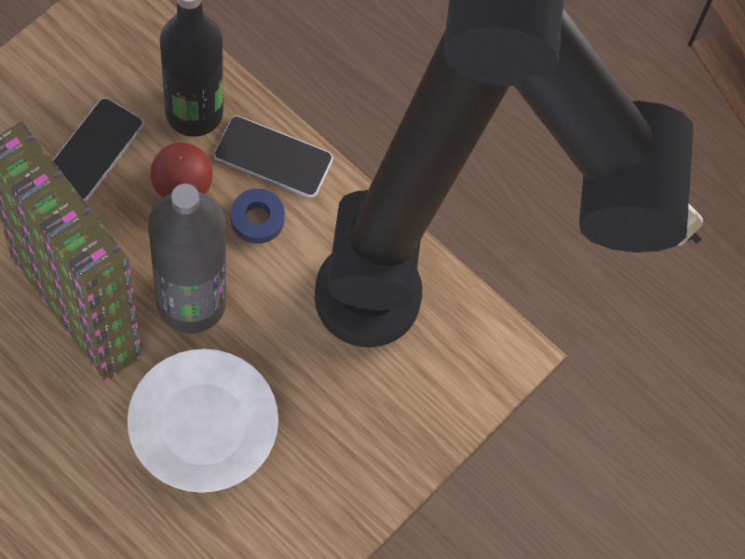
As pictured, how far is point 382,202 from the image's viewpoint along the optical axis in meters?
2.024

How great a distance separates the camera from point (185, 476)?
223.5 centimetres

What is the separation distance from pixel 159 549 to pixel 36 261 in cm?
37.0

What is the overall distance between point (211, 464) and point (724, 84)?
1.646 m

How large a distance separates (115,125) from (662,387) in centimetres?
128.1

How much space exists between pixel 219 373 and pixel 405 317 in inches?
9.44

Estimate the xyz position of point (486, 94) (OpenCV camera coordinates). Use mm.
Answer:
(107, -174, 1750)

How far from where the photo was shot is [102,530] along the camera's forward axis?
221.7 cm

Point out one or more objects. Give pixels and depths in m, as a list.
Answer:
- box (67,254): 2.007 m
- plate (202,420): 2.273 m

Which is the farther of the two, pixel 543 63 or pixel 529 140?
pixel 529 140

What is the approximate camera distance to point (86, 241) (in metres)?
2.014

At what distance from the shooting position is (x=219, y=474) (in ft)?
7.349

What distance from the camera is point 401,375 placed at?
2.317 meters

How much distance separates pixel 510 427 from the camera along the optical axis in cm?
324.5

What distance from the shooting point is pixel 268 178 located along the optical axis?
2398mm

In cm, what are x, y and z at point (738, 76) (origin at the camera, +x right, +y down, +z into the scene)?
(69.3, -38.4, 353.3)

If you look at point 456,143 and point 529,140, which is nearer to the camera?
point 456,143
